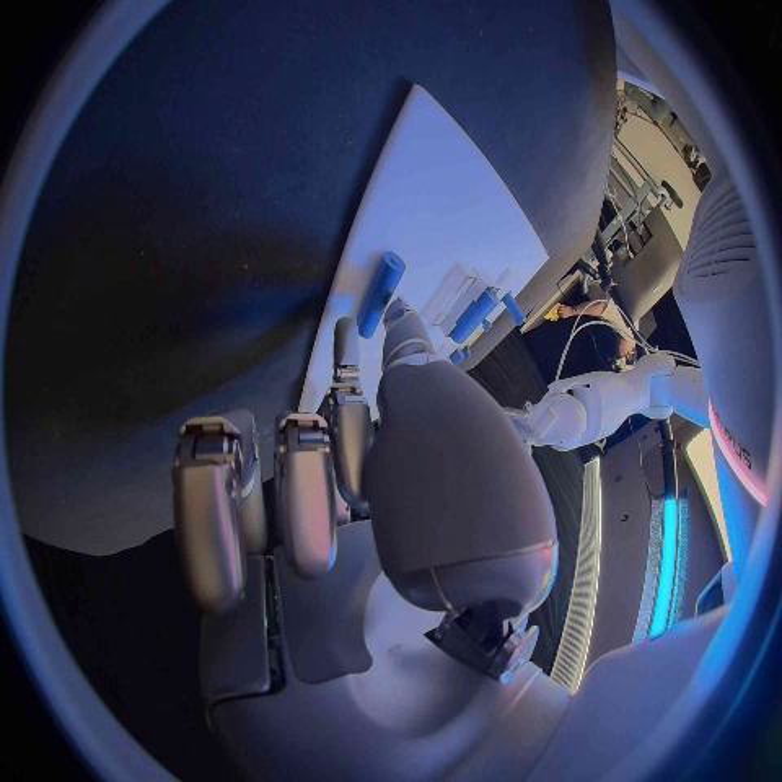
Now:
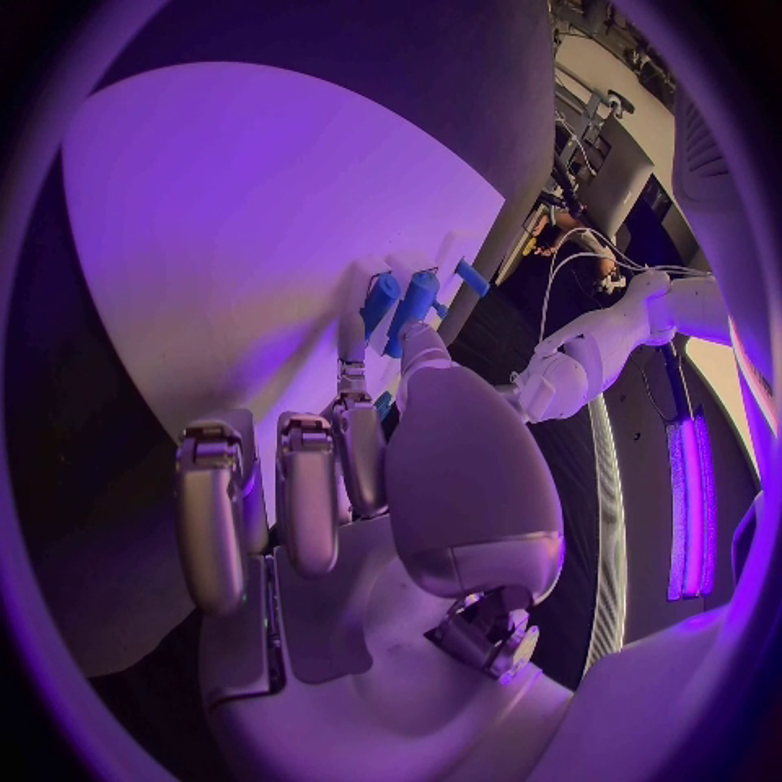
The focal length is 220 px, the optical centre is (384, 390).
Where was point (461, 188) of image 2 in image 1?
[524, 240]
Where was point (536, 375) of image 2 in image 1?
[545, 403]
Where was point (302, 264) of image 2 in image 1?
[440, 248]
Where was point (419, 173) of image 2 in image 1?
[506, 223]
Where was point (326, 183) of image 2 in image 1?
[469, 211]
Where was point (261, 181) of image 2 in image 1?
[450, 195]
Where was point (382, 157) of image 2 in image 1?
[494, 208]
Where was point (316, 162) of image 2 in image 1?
[471, 199]
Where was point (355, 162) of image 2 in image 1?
[484, 206]
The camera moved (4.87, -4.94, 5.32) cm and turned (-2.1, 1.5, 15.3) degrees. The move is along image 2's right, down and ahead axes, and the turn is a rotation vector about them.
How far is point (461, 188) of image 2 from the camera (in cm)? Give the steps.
In image 1: (524, 240)
Lens distortion: too large to triangulate
Depth ≈ 14.4 cm
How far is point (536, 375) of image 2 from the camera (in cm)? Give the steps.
In image 1: (545, 403)
Lens distortion: too large to triangulate
Depth ≈ 28.5 cm
